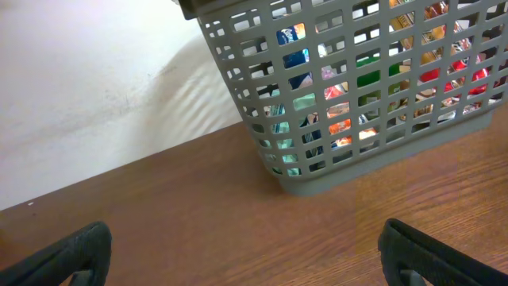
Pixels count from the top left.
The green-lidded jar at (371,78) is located 24.4 cm from the end effector's fingertips.
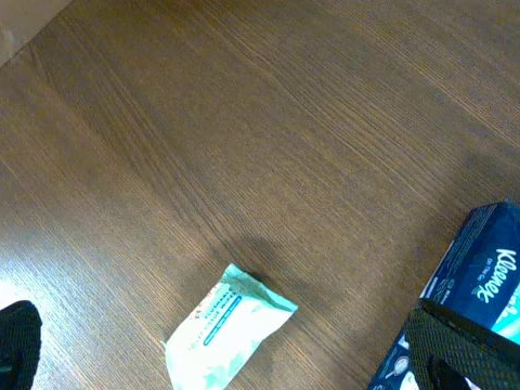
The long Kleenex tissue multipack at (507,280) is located 26.0 cm from the end effector's fingertips.
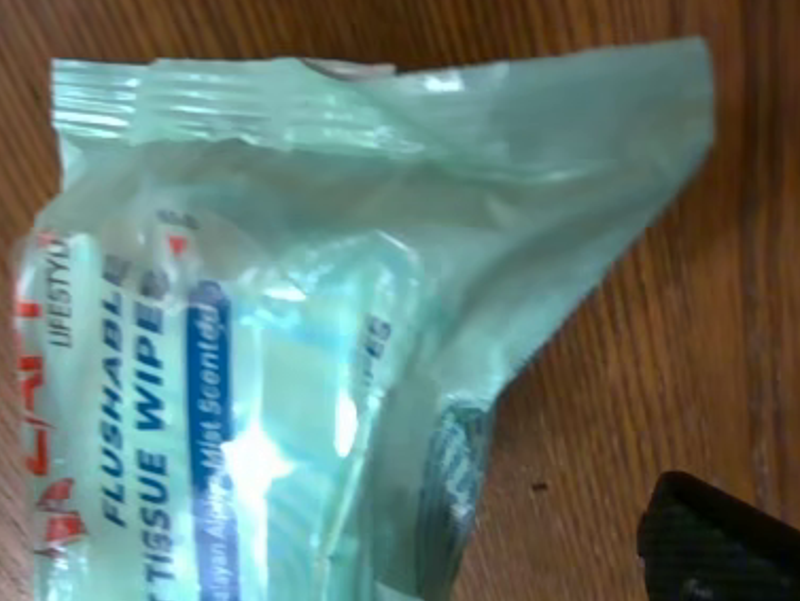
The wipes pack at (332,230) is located 4.8 cm from the end effector's fingertips.
